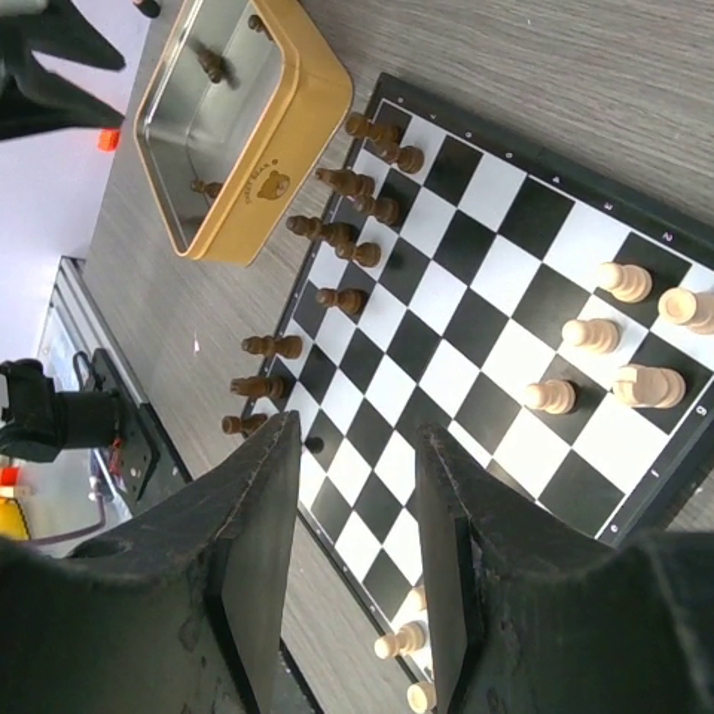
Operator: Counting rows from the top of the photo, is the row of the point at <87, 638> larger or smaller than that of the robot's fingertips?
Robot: larger
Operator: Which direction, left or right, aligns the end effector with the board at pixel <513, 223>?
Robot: right
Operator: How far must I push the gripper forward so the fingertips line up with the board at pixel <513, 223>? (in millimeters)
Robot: 177
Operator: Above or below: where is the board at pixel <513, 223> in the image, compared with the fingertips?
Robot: above
